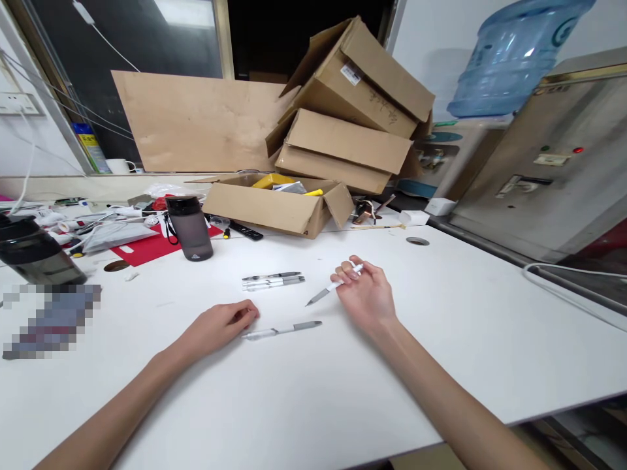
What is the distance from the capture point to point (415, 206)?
103.2 centimetres

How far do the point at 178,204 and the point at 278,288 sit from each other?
330 millimetres

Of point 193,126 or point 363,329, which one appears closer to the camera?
point 363,329

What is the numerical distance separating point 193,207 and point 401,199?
1.039m

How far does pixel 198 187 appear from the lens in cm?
98.3

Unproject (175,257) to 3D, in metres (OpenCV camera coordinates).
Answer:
(-0.380, 0.083, 0.513)

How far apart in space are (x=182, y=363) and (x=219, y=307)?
9.9 cm

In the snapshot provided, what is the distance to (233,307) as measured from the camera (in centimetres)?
33.1

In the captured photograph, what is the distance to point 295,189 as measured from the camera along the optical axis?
31.31 inches

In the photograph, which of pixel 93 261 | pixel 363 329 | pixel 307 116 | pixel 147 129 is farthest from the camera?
pixel 147 129

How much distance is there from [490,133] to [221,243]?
3.522 ft

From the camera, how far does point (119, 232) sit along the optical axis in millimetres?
527

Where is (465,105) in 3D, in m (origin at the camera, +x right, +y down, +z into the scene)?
(0.606, -0.698, 0.921)

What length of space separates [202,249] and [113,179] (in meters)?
0.885

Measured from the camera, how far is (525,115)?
60.9 centimetres

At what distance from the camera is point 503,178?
0.696 m

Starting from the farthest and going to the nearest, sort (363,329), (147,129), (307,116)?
(147,129) → (307,116) → (363,329)

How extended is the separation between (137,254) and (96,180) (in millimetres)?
787

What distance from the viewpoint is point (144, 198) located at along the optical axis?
78.4 centimetres

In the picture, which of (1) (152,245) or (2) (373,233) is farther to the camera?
(2) (373,233)

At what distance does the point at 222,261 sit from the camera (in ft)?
1.693

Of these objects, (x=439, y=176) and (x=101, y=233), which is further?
(x=439, y=176)

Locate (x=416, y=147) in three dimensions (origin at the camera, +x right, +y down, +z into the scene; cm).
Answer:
(52.4, -59.9, 114.5)
